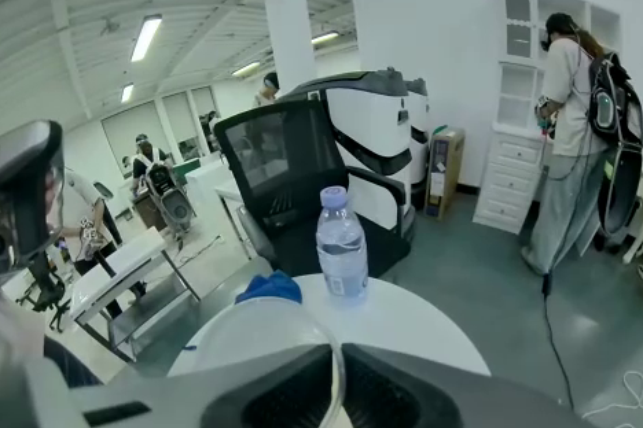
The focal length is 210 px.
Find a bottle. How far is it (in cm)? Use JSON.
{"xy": [342, 250], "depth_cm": 26.2}
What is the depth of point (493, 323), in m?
0.861
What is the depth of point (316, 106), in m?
0.834
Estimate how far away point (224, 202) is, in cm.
157.2
